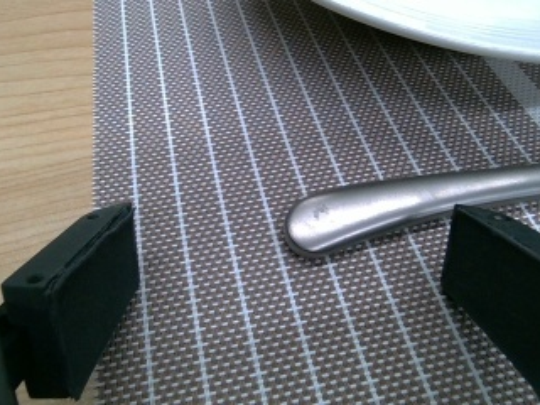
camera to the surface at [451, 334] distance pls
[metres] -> 0.095 m, roughly.
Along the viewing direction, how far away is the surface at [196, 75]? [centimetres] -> Depth: 14.3 cm.
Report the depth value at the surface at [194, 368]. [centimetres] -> Around 8.9 cm.
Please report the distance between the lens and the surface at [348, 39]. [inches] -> 6.1 in, roughly.
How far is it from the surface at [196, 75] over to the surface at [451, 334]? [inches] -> Just about 4.8 in.
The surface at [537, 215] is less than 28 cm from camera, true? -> yes
